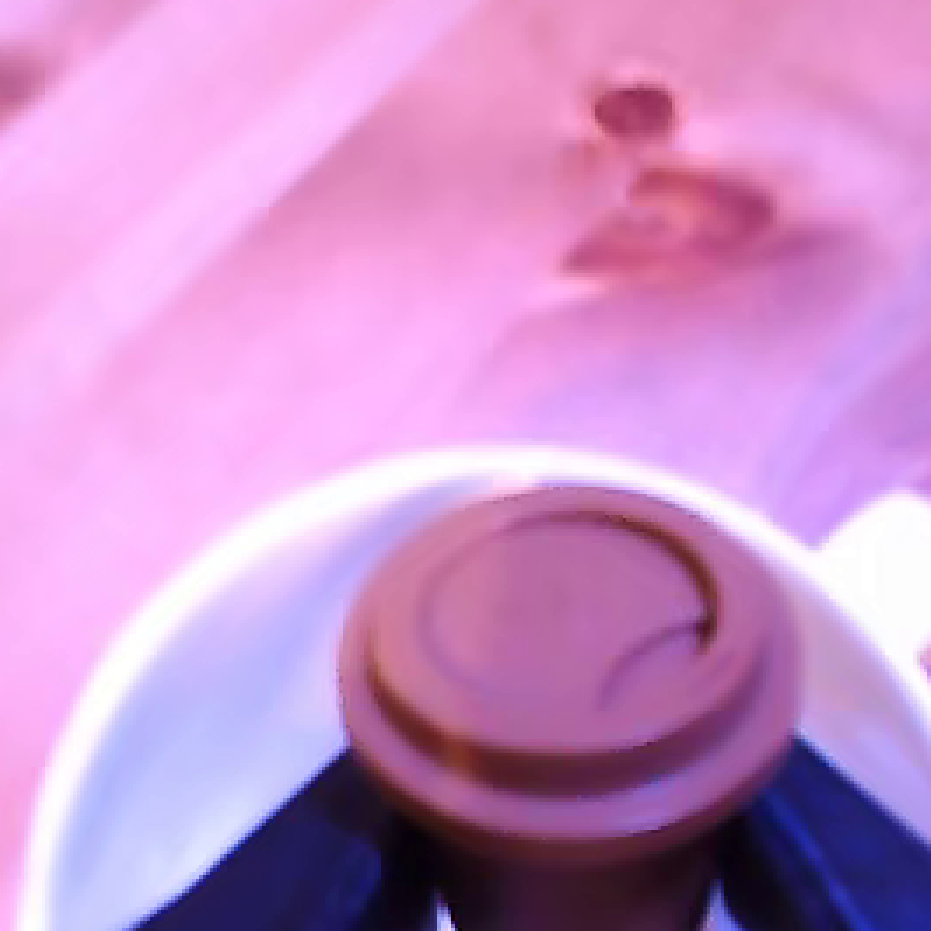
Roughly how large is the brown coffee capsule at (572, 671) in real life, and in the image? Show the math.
Real span ≈ 3.1 cm
Edge pixels: (452, 908), (659, 503)
Span in pixels = √((659 - 452)² + (908 - 503)²) = 455 px
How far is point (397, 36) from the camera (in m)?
0.288
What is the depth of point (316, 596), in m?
0.154
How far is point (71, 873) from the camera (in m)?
0.131
